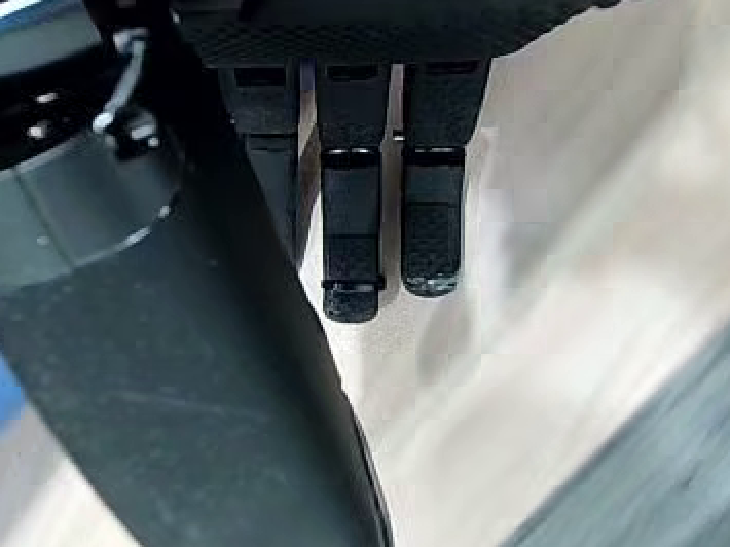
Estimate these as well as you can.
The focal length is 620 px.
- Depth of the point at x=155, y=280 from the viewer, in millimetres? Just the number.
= 70
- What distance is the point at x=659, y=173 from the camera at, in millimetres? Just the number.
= 160
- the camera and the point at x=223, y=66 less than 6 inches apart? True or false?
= true
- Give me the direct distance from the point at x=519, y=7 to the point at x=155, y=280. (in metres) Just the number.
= 0.066
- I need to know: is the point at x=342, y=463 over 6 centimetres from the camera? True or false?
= true
